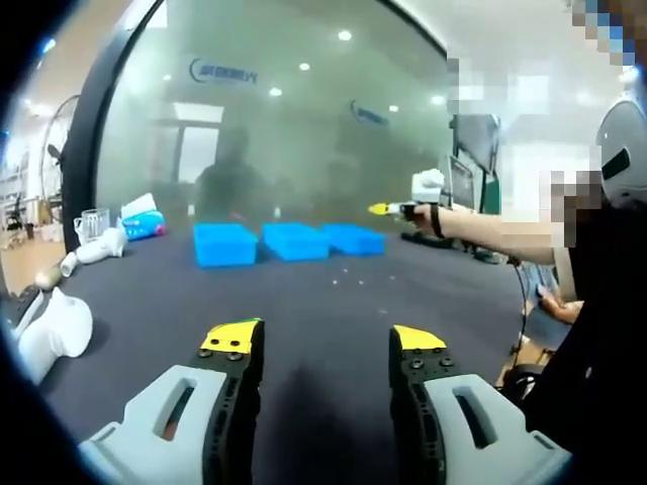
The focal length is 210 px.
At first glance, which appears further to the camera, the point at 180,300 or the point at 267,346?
the point at 180,300

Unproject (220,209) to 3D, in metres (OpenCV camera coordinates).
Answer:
(-0.342, -0.080, 0.608)

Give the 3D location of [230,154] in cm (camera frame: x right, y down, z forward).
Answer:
(-30.8, -25.3, 58.4)

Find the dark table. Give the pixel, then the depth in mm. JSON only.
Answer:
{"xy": [313, 293], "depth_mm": 309}

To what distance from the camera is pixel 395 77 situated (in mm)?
863

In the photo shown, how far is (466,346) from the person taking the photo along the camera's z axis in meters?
0.190

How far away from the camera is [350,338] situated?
0.686ft

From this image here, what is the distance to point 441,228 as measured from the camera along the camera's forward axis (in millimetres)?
427

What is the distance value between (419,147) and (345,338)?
1159 mm

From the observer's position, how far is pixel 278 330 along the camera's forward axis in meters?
0.207

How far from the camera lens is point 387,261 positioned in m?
0.521

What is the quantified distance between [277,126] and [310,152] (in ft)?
0.508

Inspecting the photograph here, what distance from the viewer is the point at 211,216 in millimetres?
596

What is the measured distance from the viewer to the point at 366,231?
0.648m

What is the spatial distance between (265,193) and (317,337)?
1.875 feet

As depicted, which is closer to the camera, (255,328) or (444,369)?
(444,369)

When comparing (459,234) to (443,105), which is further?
(443,105)

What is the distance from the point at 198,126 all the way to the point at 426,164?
1.160 meters
